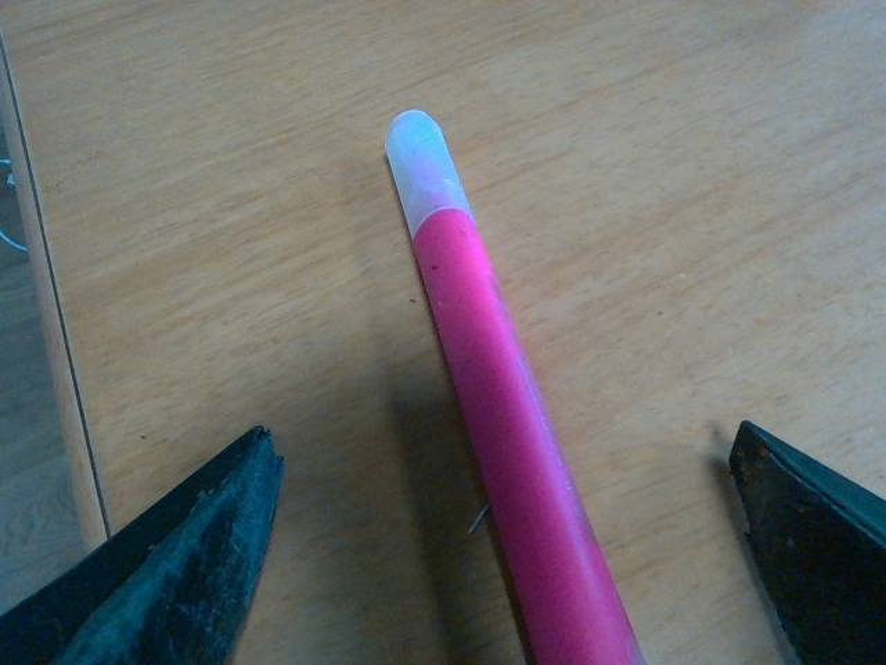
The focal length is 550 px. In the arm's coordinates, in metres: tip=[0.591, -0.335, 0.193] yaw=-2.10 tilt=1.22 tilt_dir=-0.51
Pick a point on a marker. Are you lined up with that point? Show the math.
Marker: pixel (573, 613)
Going straight down, the gripper lands at: (498, 440)
Error right in the image ≈ 0.009 m
Error up in the image ≈ -0.031 m
Image right, in the arm's axes = (cos(yaw), sin(yaw)) = (cos(-2.10), sin(-2.10)) = (-0.505, -0.863)
Image up, in the arm's axes = (-sin(yaw), cos(yaw)) = (0.863, -0.505)
Move = error right * image right + error up * image up = 0.009 * (-0.505, -0.863) + (-0.031) * (0.863, -0.505) = (-0.031, 0.008) m
New position = tip + move = (0.591, -0.335) + (-0.031, 0.008) = (0.560, -0.327) m
Length of the move = sqrt((-0.031)^2 + 0.008^2) = 0.032 m
Lined up (within 0.02 m)? 0.032 >= 0.02, so no
